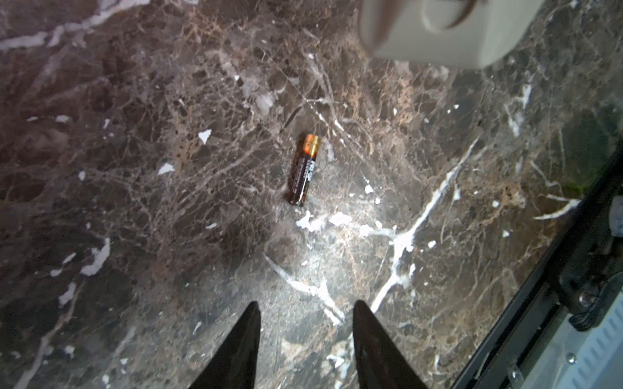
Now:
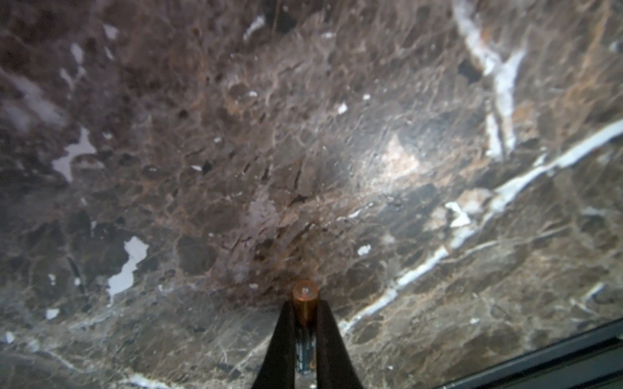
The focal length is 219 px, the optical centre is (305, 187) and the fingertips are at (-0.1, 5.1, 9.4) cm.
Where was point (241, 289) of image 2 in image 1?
out of view
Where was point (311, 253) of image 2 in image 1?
out of view
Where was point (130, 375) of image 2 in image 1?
out of view
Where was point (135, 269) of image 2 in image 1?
out of view
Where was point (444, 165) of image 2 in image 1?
[315, 340]
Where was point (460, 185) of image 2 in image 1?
[328, 345]
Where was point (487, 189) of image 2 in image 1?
[344, 340]
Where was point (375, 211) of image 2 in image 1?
[290, 380]
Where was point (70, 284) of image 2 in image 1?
out of view
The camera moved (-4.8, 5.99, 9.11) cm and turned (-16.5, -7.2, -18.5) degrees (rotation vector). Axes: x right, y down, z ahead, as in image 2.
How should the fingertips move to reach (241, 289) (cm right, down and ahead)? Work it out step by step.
Match in image 1: out of view, so can't triangulate
Depth by eye ~ 9.4 cm
Right of the camera ~ -2.7 cm
Down from the camera ~ 4.1 cm
From the fingertips = (right, down, depth) - fingertips = (-2.7, 4.1, 9.4) - (-0.1, 5.1, 9.4) = (-2.6, -1.0, 0.0) cm
Between the fingers? maybe
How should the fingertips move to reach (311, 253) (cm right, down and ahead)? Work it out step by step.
Match in image 1: out of view, so can't triangulate
Depth by eye ~ 8.9 cm
Right of the camera ~ 0.3 cm
Down from the camera ~ 2.5 cm
From the fingertips = (right, down, depth) - fingertips = (0.3, 2.5, 8.9) - (-0.1, 5.1, 9.4) = (0.4, -2.6, -0.5) cm
Between the fingers? no
